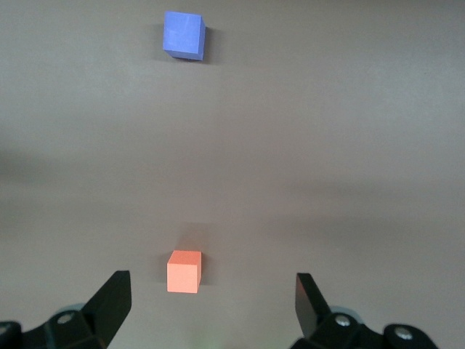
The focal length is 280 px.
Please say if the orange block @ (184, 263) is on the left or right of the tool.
left
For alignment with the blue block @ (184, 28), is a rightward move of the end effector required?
no
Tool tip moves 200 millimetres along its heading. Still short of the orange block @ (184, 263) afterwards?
yes
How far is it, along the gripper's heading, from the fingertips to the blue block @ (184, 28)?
around 13.0 inches
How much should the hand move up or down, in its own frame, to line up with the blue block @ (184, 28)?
10.4 inches up
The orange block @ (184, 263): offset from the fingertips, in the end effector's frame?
3.3 inches left / 6.4 inches down / 15.2 inches forward
